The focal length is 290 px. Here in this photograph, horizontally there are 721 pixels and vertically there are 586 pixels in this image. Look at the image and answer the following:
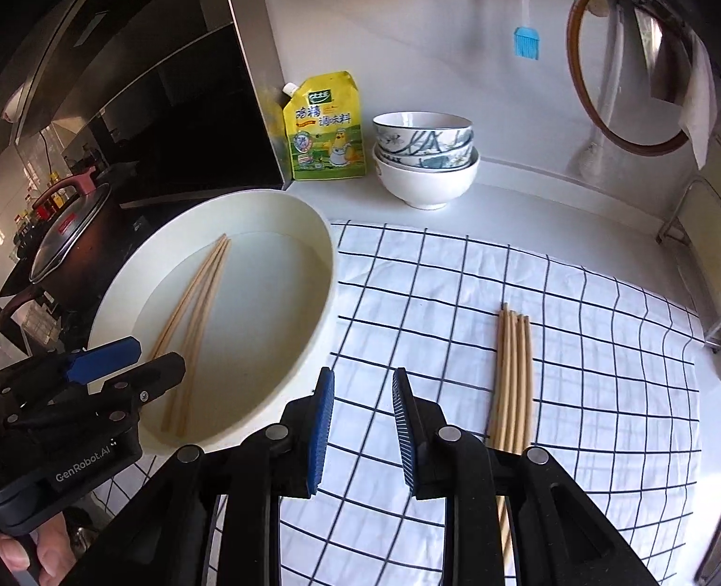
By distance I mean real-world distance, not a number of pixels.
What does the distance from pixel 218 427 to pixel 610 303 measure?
0.403 metres

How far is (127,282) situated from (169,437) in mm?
200

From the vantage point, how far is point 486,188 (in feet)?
1.280

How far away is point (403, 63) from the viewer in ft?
0.983

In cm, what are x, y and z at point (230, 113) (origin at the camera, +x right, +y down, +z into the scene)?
(-19.2, -27.0, 33.9)

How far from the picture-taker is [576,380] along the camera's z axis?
0.205 metres

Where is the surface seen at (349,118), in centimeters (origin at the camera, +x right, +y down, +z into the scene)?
(-1.7, -26.0, 37.5)

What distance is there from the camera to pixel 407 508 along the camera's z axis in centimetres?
16.7

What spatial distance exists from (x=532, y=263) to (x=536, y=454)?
0.833 feet

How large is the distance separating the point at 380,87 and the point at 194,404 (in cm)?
44.4

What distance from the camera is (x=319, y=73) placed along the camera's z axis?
0.340 metres

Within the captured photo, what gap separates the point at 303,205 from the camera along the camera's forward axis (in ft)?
0.879

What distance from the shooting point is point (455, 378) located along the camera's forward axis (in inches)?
8.92

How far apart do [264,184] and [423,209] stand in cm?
26.4

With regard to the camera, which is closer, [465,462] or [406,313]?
[465,462]

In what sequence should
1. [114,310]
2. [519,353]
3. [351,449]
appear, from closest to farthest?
1. [351,449]
2. [519,353]
3. [114,310]

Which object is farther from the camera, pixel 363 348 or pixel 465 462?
pixel 363 348

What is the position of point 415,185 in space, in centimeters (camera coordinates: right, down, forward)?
(6.1, -12.3, 30.9)

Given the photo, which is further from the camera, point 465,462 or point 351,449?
point 351,449

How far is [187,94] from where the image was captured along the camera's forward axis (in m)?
0.313

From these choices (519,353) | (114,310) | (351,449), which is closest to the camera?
(351,449)

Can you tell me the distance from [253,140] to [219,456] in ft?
1.414

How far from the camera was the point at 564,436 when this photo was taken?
178 mm
